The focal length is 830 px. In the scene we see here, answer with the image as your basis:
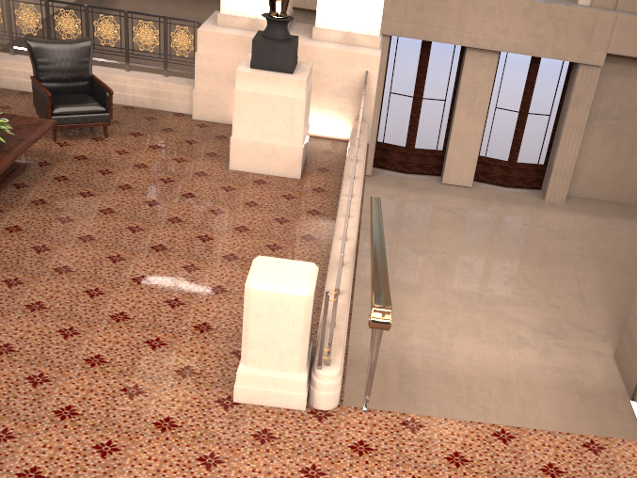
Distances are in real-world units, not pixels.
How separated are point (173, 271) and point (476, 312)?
22.8 ft

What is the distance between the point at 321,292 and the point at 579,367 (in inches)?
246

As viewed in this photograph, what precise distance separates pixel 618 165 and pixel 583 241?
260cm

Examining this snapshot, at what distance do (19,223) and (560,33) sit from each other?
1137 centimetres

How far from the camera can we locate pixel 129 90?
9.68 metres

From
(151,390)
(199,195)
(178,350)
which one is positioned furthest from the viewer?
(199,195)

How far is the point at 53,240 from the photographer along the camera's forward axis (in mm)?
6656

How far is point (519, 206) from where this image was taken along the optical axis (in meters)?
16.3

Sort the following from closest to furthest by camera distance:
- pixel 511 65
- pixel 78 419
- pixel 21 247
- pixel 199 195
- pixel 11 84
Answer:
pixel 78 419 < pixel 21 247 < pixel 199 195 < pixel 11 84 < pixel 511 65

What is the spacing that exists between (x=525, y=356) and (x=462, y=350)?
905 millimetres

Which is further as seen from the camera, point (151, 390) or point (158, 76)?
point (158, 76)

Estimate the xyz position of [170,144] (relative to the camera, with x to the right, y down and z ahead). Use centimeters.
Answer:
(-150, -94, 880)

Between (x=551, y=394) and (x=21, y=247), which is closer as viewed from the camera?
(x=21, y=247)

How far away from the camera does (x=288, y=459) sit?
4.56m

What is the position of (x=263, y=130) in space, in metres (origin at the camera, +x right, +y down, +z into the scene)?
(-0.51, -1.02, 8.17)

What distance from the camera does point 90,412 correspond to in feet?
15.7

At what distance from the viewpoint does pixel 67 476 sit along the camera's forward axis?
4298mm

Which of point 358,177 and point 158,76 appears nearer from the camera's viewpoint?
point 358,177

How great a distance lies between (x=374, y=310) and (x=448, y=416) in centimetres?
577

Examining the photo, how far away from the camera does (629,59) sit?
52.5ft

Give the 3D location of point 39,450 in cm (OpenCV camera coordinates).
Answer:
(-150, 114, 446)

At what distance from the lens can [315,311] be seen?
606 centimetres

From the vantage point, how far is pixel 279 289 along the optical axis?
468cm
